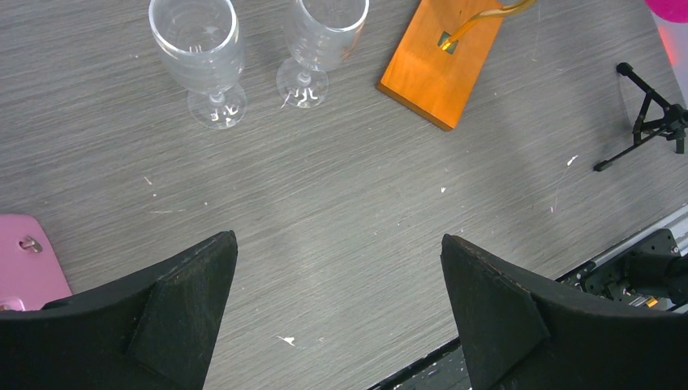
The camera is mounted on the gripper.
- the pink block located at <34, 284> left-right offset: left by 11 inches
